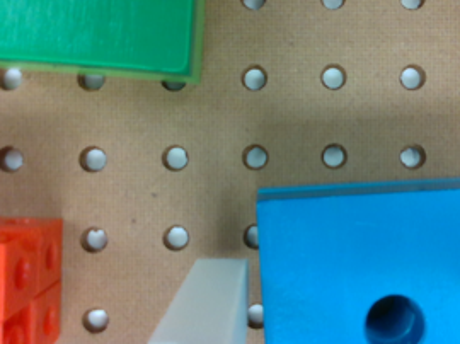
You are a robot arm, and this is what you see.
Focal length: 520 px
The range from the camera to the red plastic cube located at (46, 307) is six inches.
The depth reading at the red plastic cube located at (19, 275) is five inches.
